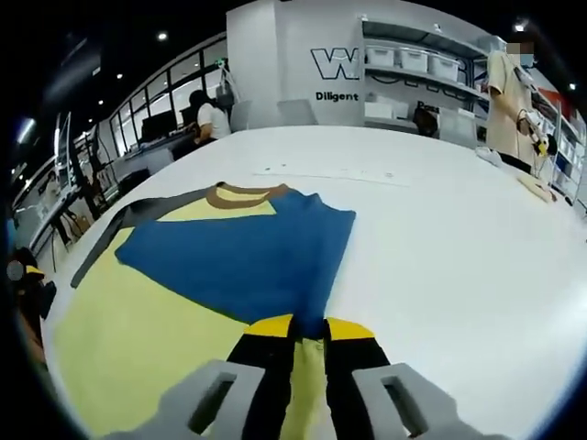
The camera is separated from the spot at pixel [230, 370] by 2.0 inches.
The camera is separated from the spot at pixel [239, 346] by 2.7 inches.
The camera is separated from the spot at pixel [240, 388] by 1.7 inches.
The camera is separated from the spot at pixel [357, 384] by 1.8 inches.
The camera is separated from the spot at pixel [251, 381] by 1.8 inches.
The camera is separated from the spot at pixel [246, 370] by 2.1 inches.
